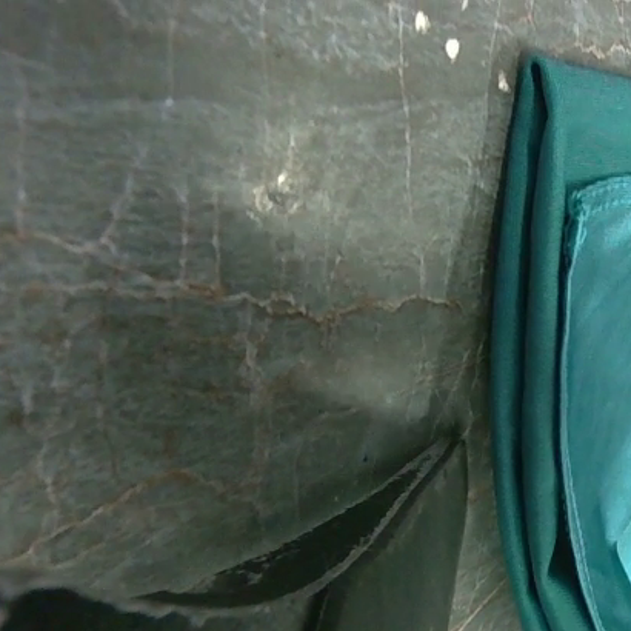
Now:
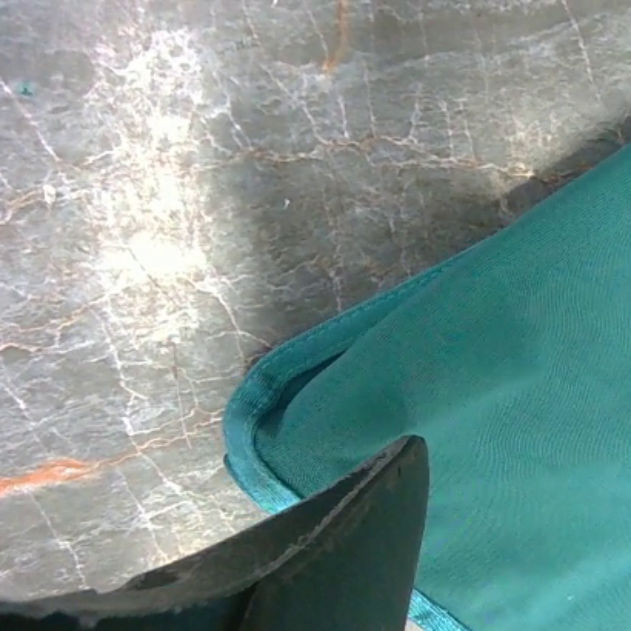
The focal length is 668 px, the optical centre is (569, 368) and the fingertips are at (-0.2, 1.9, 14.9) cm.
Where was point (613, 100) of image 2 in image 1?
[427, 218]
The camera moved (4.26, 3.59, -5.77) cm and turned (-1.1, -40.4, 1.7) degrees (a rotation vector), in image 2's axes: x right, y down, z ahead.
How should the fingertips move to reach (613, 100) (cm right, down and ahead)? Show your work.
In image 1: (427, 218)
Lens distortion: small
Corrected for the turn = (427, 218) rotated by (1.1, 40.4, -1.7) degrees = (925, 184)
Shift in x = 925 − 613 = 312 px
Pixels from centre = 925 − 569 = 356 px
Depth = (focal length × move right − pixels from centre × move ahead) ÷ shift = (668 × 4.26 − 356 × (-5.77)) ÷ 312 = (2845.68 − (-2054.12)) ÷ 312 = 4899.8 ÷ 312 = 15.7 cm
Right of the camera = (x − centre x) × depth ÷ focal length = (613 − 569) × 15.7 ÷ 668 = 1.0 cm
Down from the camera = (y − centre y) × depth ÷ focal length = (100 − 368) × 15.7 ÷ 668 = -6.3 cm
Offset = (right, down, depth) − fingertips = (1.0, -6.3, 15.7) − (-0.2, 1.9, 14.9) = (1.2, -8.2, 0.8) cm
Between the fingers? no
